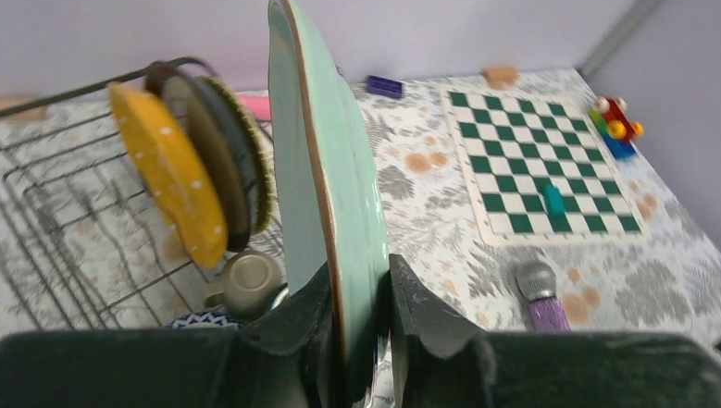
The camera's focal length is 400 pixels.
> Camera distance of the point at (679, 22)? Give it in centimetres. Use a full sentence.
In this image, the depth of the point at (679, 22) is roughly 71.1 cm.
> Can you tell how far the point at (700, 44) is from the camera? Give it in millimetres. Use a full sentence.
The camera is separated from the point at (700, 44) by 690 mm.
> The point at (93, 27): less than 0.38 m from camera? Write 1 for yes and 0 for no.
0
